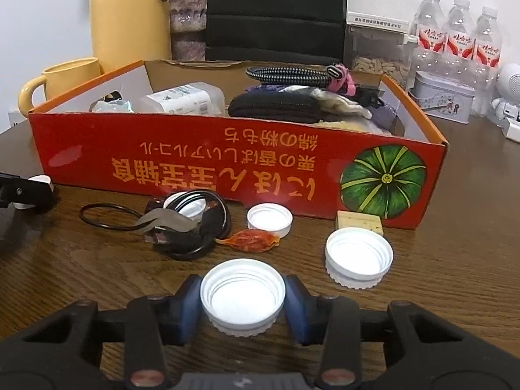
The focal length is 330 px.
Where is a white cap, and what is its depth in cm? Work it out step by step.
Position in the image: (241, 292)
Edges: (242, 258), (242, 336)
Size in pixels = 336 - 258 = 78 px
True size ≈ 3.7 cm
Depth = focal length * true size / size in pixels = 330 * 3.7 / 78 = 15.7 cm
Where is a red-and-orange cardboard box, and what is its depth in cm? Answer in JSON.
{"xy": [319, 171], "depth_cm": 20.8}
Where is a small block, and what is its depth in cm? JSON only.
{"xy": [346, 219], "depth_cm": 21.1}
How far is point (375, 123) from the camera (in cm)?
26.4
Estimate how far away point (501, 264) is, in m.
0.185
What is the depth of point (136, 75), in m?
0.396
